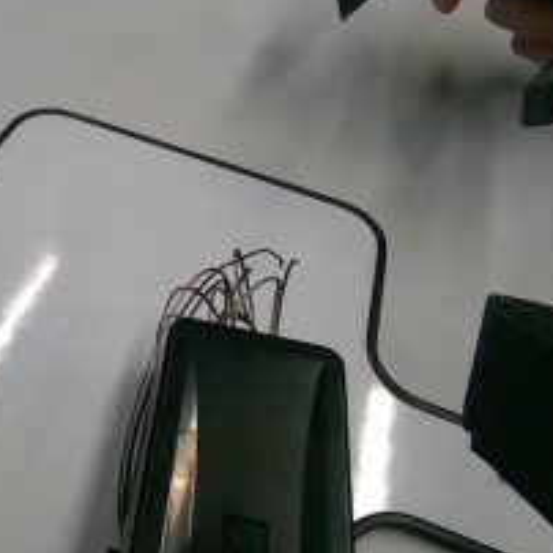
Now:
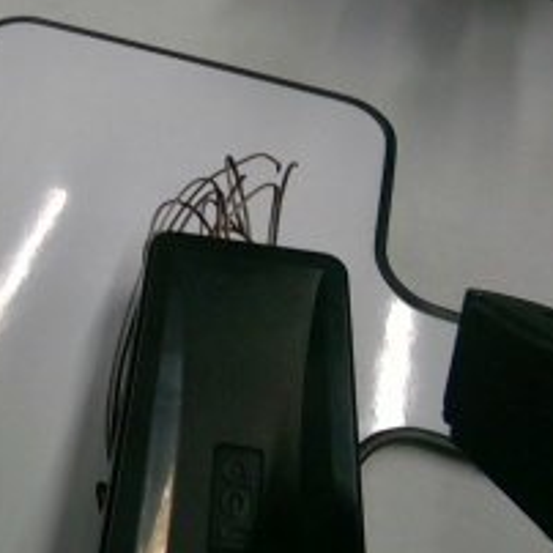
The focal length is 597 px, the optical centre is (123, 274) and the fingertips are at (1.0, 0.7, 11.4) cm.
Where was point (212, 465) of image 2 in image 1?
[222, 535]
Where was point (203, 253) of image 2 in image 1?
[217, 338]
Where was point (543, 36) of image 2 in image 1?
[513, 159]
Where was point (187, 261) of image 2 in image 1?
[202, 345]
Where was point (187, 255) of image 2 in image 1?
[202, 340]
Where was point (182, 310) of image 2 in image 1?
[196, 390]
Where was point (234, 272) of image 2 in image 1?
[243, 358]
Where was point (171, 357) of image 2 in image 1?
[186, 432]
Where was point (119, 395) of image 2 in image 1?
[136, 463]
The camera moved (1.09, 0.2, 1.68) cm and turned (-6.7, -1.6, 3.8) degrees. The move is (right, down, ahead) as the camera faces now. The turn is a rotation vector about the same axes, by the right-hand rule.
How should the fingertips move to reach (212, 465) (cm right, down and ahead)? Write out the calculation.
In image 1: (222, 535)
Lens distortion: small
Without the rotation = (222, 535) rotated by (6.7, 1.6, -3.8) degrees = (249, 449)
Disparity in x = 249 - 212 = 37 px
Pixels from centre = 249 - 123 = 126 px
Depth = (focal length * move right - pixels from centre * move ahead) / disparity = (597 * 1.09 - 126 * 1.68) / 37 = (650.73 - 211.68) / 37 = 439.05 / 37 = 11.9 cm
Right of the camera = (x - centre x) * depth / focal length = (212 - 123) * 11.9 / 597 = 1.8 cm
Down from the camera = (y - centre y) * depth / focal length = (465 - 274) * 11.9 / 597 = 3.8 cm
From the fingertips = (right, down, depth) - fingertips = (1.8, 3.8, 11.9) - (1.0, 0.7, 11.4) = (0.8, 3.1, 0.5) cm
Is that point where the fingertips would close? no
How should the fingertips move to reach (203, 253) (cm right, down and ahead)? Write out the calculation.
In image 1: (217, 338)
Lens distortion: small
Without the rotation = (217, 338) rotated by (6.7, 1.6, -3.8) degrees = (235, 261)
Disparity in x = 235 - 203 = 32 px
Pixels from centre = 235 - 123 = 112 px
Depth = (focal length * move right - pixels from centre * move ahead) / disparity = (597 * 1.09 - 112 * 1.68) / 32 = (650.73 - 188.16) / 32 = 462.57 / 32 = 14.5 cm
Right of the camera = (x - centre x) * depth / focal length = (203 - 123) * 14.5 / 597 = 1.9 cm
Down from the camera = (y - centre y) * depth / focal length = (253 - 274) * 14.5 / 597 = -0.5 cm
From the fingertips = (right, down, depth) - fingertips = (1.9, -0.5, 14.5) - (1.0, 0.7, 11.4) = (0.9, -1.2, 3.1) cm
Is that point where the fingertips would close? no
